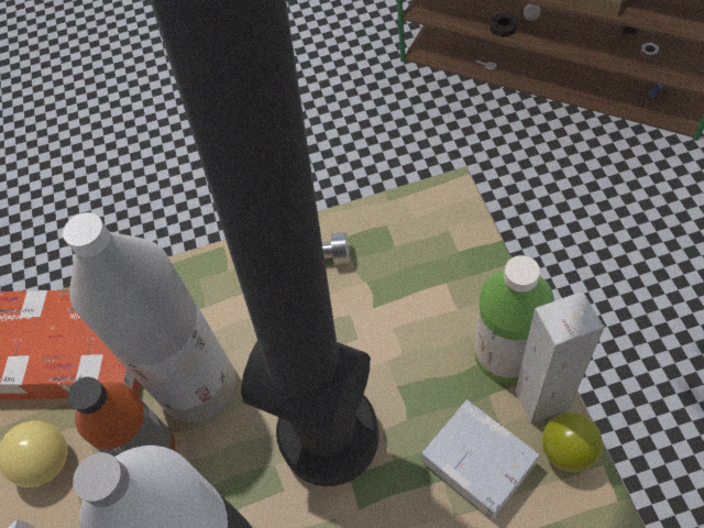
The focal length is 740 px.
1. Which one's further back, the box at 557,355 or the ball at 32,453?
The ball is the more distant one.
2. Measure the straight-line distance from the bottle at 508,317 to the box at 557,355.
Straight line: 6.9 cm.
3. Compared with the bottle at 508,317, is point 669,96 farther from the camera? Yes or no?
yes
